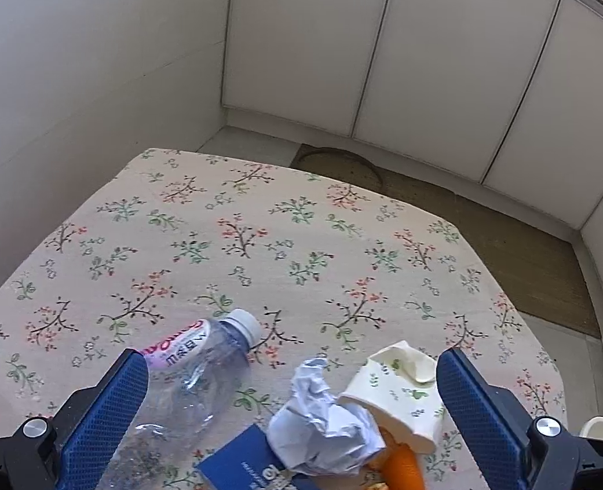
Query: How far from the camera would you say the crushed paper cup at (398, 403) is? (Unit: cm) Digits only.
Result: 23.8
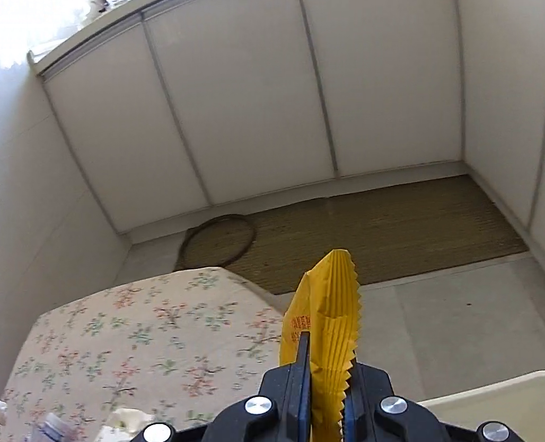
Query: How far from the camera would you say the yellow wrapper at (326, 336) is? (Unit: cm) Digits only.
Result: 8.7
